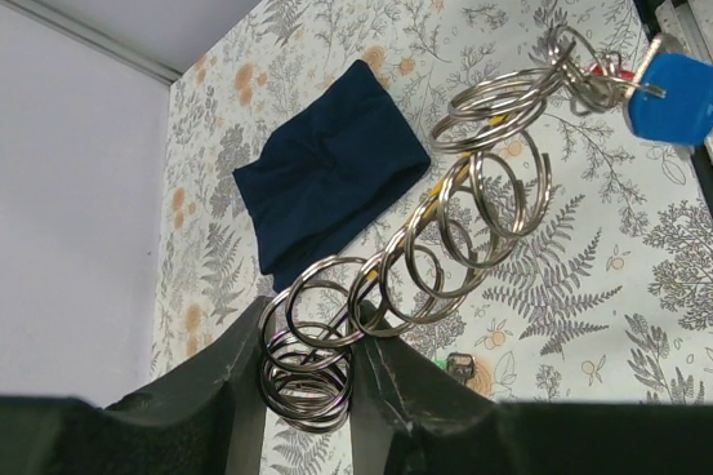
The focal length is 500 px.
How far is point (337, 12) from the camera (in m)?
0.62
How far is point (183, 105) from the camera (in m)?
0.88
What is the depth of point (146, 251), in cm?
83.8
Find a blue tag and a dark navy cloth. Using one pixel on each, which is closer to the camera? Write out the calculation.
Blue tag: pixel (680, 118), depth ~ 13.2 cm
Dark navy cloth: pixel (341, 161), depth ~ 50.6 cm
Comparison: 13.2 < 50.6
Closer to the camera: blue tag
